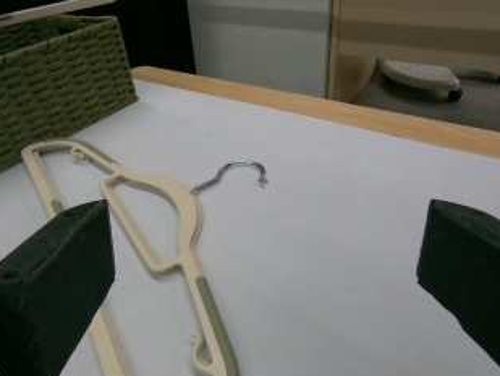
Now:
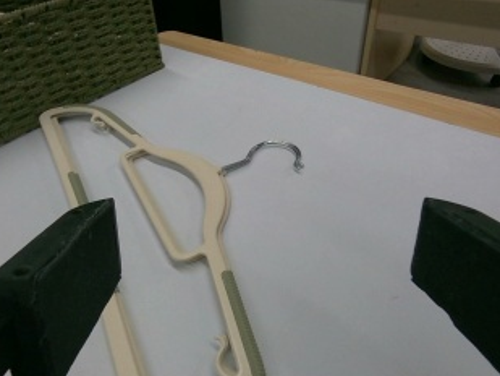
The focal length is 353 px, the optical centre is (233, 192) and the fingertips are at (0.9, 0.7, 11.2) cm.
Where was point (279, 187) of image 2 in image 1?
[247, 201]
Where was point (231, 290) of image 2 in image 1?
[205, 293]
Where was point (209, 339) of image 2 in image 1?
[186, 337]
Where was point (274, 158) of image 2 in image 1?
[241, 175]
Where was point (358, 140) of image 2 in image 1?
[317, 155]
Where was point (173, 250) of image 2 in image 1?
[152, 263]
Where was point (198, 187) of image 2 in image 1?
[172, 206]
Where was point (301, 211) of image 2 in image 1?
[267, 221]
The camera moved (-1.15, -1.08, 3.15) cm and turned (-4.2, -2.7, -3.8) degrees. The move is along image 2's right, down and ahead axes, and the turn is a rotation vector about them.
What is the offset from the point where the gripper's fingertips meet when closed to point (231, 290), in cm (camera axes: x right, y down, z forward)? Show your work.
Same point in image 1: (205, 293)
Lens distortion: small
With the camera's turn undone = (205, 293) rotated by (4.2, 2.7, 3.8) degrees = (216, 264)
Parallax in y = 264 - 290 = -26 px
Pixels from centre = 264 - 192 = 72 px
Depth = (focal length · move down - pixels from centre · move ahead) / parallax = (353 · (-1.08) - 72 · 3.15) / (-26) = (-381.24 - 226.8) / (-26) = -608.04 / (-26) = 23.4 cm
Right of the camera = (x - centre x) · depth / focal length = (231 - 233) · 23.4 / 353 = -0.1 cm
Down from the camera = (y - centre y) · depth / focal length = (290 - 192) · 23.4 / 353 = 6.5 cm
Offset = (right, down, depth) - fingertips = (-0.1, 6.5, 23.4) - (0.9, 0.7, 11.2) = (-1.0, 5.8, 12.2) cm
Is that point where the fingertips would close? no
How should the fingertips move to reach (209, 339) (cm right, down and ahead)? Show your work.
Same point in image 1: (186, 337)
Lens distortion: small
With the camera's turn undone = (186, 337) rotated by (4.2, 2.7, 3.8) degrees = (195, 304)
Parallax in y = 304 - 339 = -35 px
Pixels from centre = 304 - 192 = 112 px
Depth = (focal length · move down - pixels from centre · move ahead) / parallax = (353 · (-1.08) - 112 · 3.15) / (-35) = (-381.24 - 352.8) / (-35) = -734.04 / (-35) = 21.0 cm
Right of the camera = (x - centre x) · depth / focal length = (209 - 233) · 21.0 / 353 = -1.4 cm
Down from the camera = (y - centre y) · depth / focal length = (339 - 192) · 21.0 / 353 = 8.7 cm
Offset = (right, down, depth) - fingertips = (-1.4, 8.7, 21.0) - (0.9, 0.7, 11.2) = (-2.3, 8.0, 9.8) cm
Is that point where the fingertips would close? no
